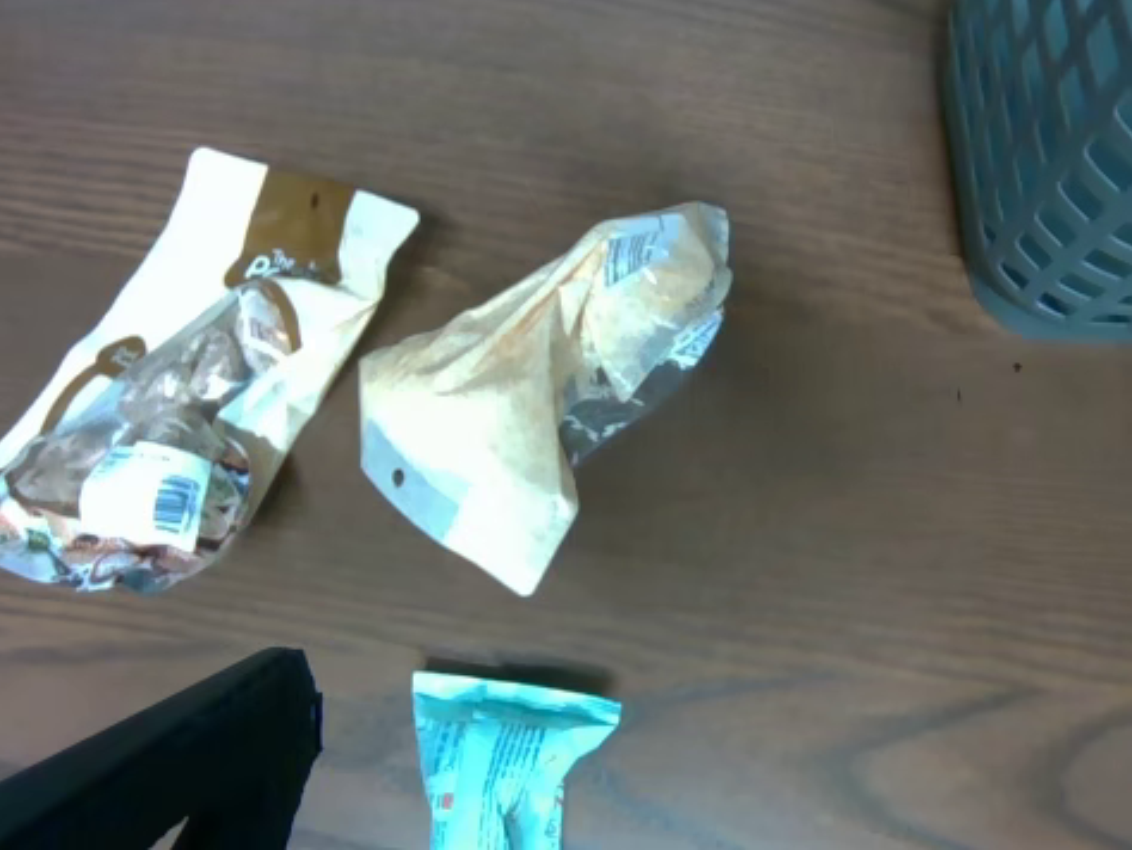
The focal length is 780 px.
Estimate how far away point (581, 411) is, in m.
0.365
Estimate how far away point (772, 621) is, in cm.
35.5
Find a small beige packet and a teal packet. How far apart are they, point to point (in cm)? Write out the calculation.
Small beige packet: at (495, 397), depth: about 31.5 cm
Teal packet: at (505, 731), depth: about 29.2 cm
Difference in the image plane: about 12.7 cm
Depth difference = 31.5 - 29.2 = 2.3 cm
Distance = sqrt(difference in the image plane^2 + depth difference^2) = sqrt(12.7^2 + 2.3^2) = 12.9 cm
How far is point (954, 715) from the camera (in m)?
0.349
